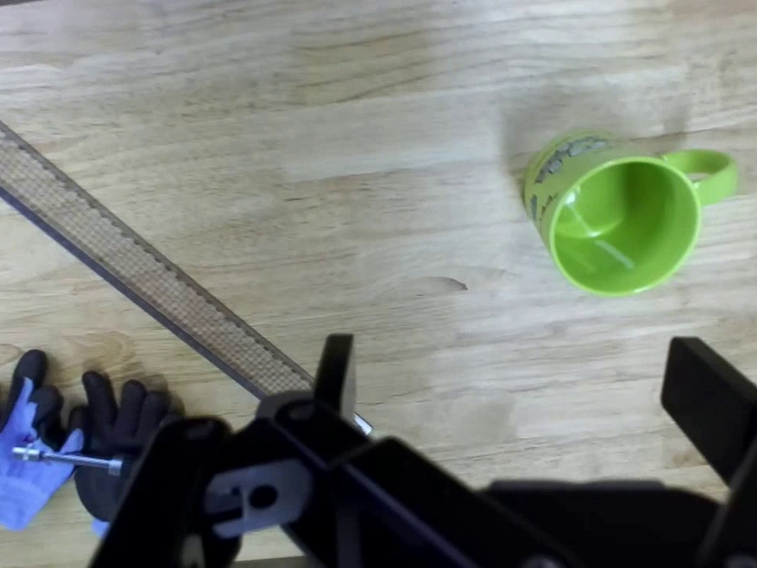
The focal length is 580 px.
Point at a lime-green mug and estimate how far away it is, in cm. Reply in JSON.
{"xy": [617, 198], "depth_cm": 40.9}
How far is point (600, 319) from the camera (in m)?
0.463
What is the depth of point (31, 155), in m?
0.413
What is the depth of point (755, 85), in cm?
38.6
